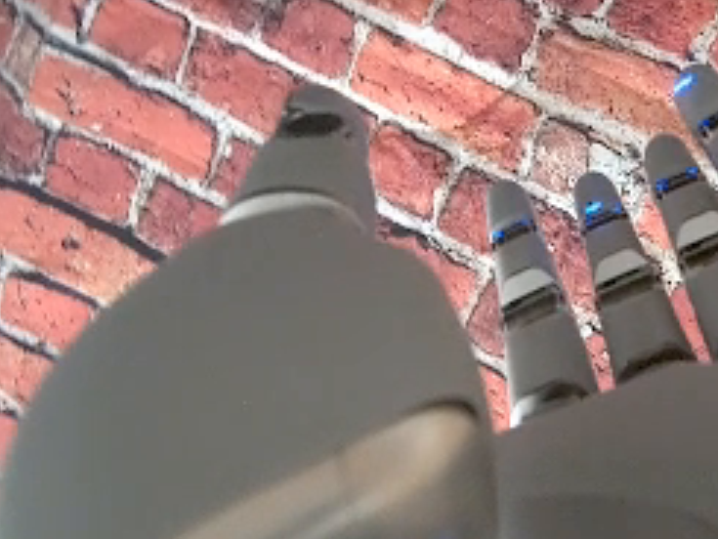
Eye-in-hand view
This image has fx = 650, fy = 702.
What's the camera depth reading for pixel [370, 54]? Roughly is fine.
60 cm.

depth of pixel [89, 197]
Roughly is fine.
74 cm.

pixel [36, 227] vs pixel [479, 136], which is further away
Pixel [36, 227].

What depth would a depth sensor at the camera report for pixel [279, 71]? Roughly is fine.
64 cm.

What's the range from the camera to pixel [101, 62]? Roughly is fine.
71 cm.

